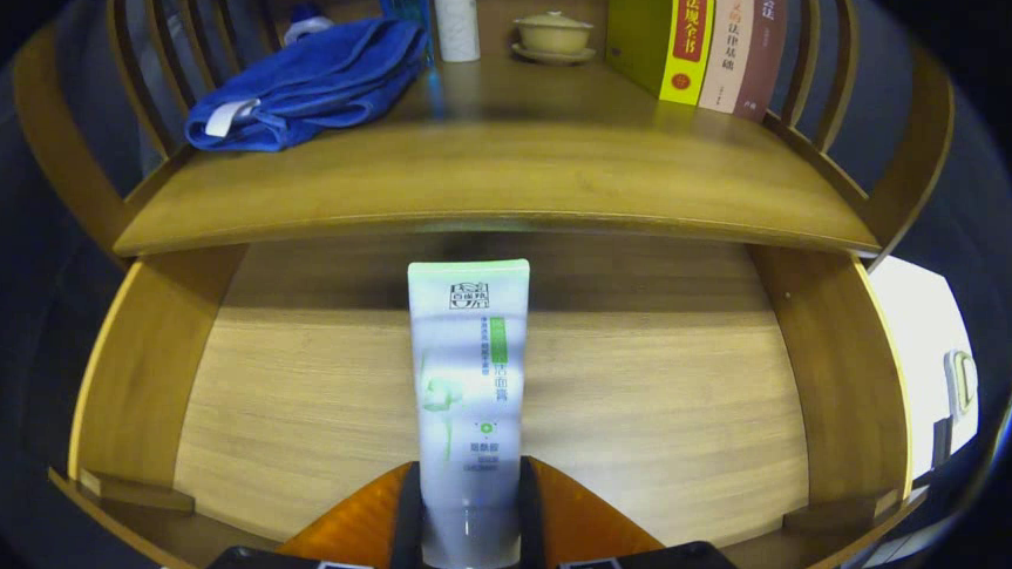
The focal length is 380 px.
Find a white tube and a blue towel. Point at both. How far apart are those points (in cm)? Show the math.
White tube: pixel (467, 397), depth: about 12.1 cm
Blue towel: pixel (310, 86), depth: about 19.8 cm
Difference in the image plane: about 23.5 cm
Depth difference = 19.8 - 12.1 = 7.7 cm
Total distance = sqrt(difference in the image plane^2 + depth difference^2) = sqrt(23.5^2 + 7.7^2) = 24.7 cm
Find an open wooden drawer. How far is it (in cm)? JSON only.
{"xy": [650, 397], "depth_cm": 24.7}
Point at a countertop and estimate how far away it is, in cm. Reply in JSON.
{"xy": [509, 173], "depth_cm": 18.5}
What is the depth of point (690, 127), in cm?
22.1
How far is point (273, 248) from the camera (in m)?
0.342
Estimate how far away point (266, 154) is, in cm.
22.5
